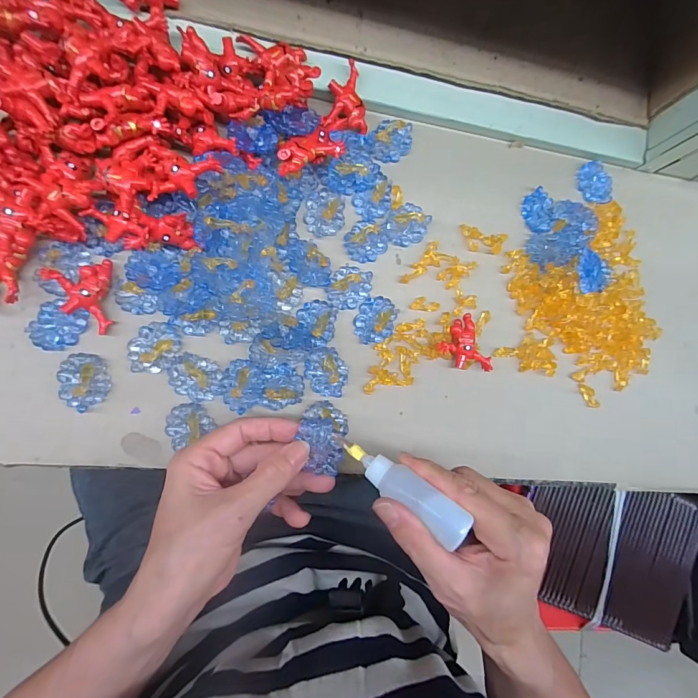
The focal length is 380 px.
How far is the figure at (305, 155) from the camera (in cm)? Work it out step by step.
Endpoints: (278, 170), (342, 143)
Real size ≈ 4.9 cm
Size in pixels = sqrt((342 - 278)^2 + (170 - 143)^2) = 69 px
Depth = focal length * real size / size in pixels = 380 * 4.9 / 69 = 27.0 cm
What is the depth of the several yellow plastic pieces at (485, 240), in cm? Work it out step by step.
Endpoints: (459, 227), (507, 238)
Real size ≈ 4.1 cm
Size in pixels = sqrt((507 - 459)^2 + (238 - 227)^2) = 49 px
Depth = focal length * real size / size in pixels = 380 * 4.1 / 49 = 31.8 cm
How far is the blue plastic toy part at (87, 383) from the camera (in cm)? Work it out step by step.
Endpoints: (83, 353), (83, 413)
Real size ≈ 4.0 cm
Size in pixels = 413 - 353 = 60 px
Depth = focal length * real size / size in pixels = 380 * 4.0 / 60 = 25.3 cm
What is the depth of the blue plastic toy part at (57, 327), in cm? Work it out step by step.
Endpoints: (60, 299), (32, 343)
Real size ≈ 3.5 cm
Size in pixels = sqrt((60 - 32)^2 + (343 - 299)^2) = 52 px
Depth = focal length * real size / size in pixels = 380 * 3.5 / 52 = 25.6 cm
